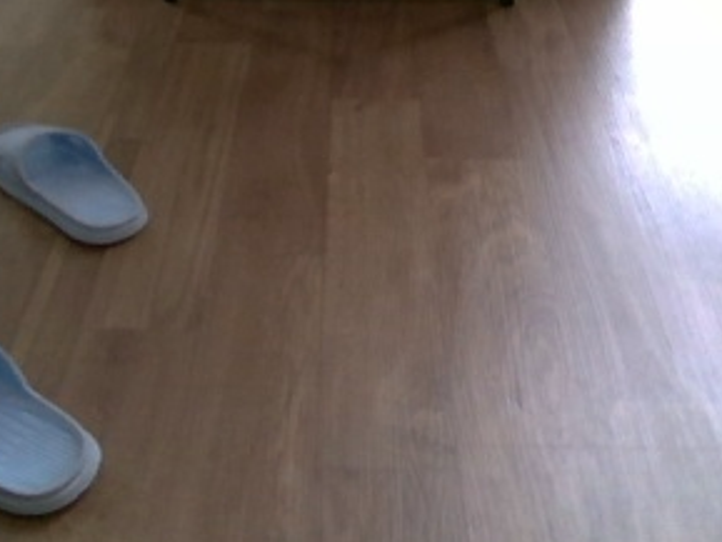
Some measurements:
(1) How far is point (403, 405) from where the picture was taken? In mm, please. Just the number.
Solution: 783
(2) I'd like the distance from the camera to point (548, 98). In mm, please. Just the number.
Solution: 1174
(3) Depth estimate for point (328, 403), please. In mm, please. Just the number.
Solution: 783
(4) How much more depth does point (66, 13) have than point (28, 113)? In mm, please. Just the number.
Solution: 215
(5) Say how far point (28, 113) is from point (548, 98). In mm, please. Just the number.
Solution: 605
